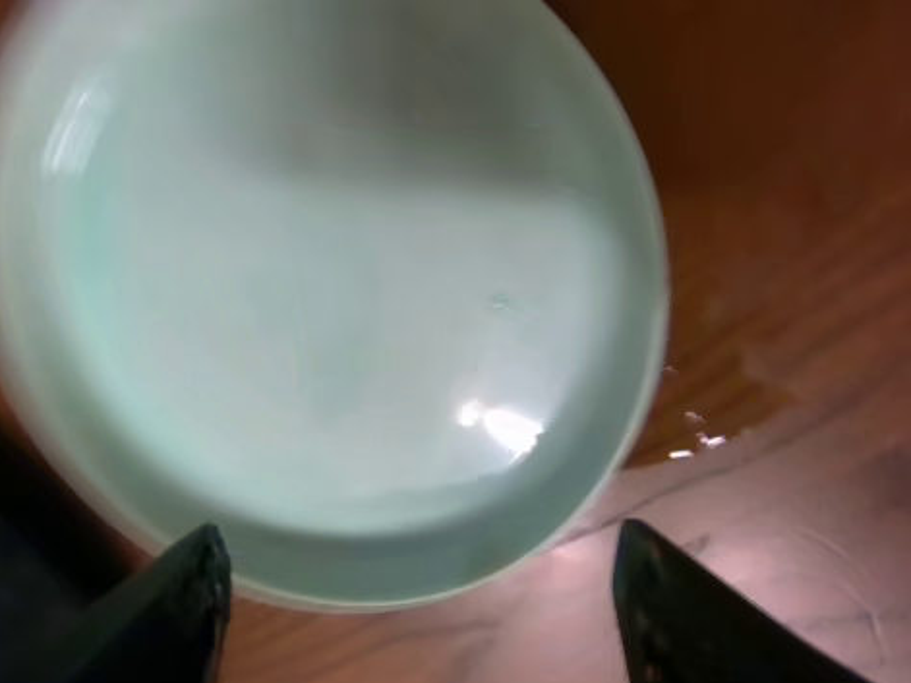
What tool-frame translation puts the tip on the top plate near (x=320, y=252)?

The move that takes the tool tip to the top plate, in its own frame, is 28 mm to the left, 18 mm up and 112 mm forward.

